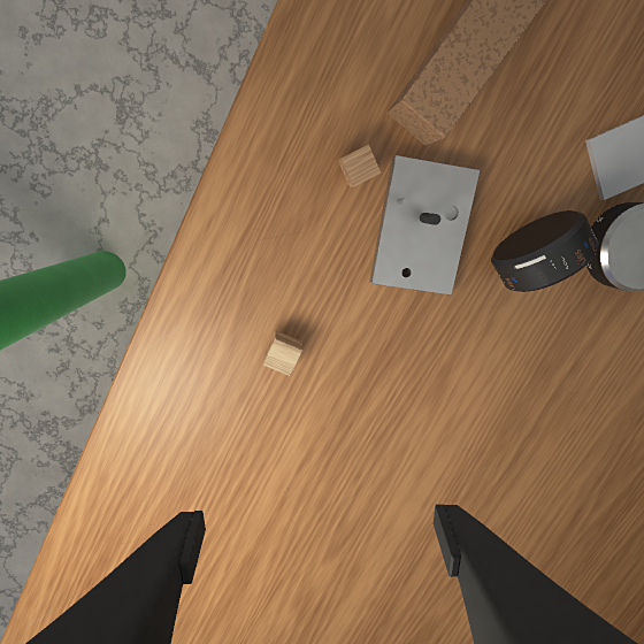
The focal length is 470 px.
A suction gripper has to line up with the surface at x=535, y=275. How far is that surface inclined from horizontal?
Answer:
41°
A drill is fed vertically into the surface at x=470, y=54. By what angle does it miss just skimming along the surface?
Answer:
90°
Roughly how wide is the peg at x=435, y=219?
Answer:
1.0 cm
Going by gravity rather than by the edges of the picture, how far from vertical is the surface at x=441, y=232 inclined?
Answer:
90°
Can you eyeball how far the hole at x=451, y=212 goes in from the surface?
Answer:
0.6 cm
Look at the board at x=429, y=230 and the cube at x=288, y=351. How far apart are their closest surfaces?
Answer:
9.1 cm
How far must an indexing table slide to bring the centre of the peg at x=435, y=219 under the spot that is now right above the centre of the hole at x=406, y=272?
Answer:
5.4 cm
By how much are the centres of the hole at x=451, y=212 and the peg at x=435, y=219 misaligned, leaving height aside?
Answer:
2.6 cm
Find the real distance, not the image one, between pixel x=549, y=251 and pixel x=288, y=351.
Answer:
24.4 cm
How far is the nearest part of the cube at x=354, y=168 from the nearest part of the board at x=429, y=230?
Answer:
1.3 cm
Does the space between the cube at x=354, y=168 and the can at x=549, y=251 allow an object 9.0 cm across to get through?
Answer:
Yes
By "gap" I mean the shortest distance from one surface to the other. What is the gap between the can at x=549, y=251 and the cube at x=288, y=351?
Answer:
19.4 cm
